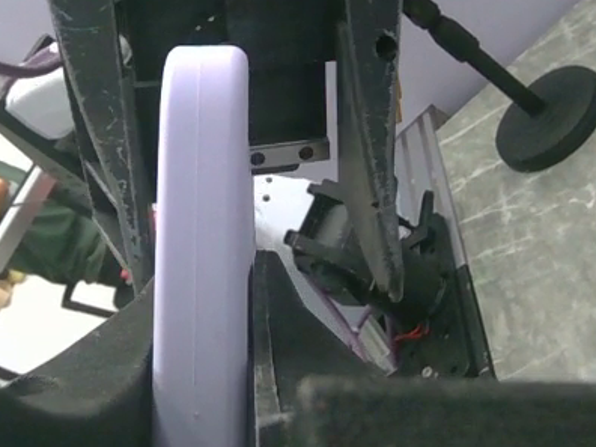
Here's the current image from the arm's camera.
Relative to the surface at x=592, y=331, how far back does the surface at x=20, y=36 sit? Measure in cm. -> 30.5 cm
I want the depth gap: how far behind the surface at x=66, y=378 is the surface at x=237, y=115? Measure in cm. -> 2.1 cm
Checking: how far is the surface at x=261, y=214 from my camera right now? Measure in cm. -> 53.3 cm
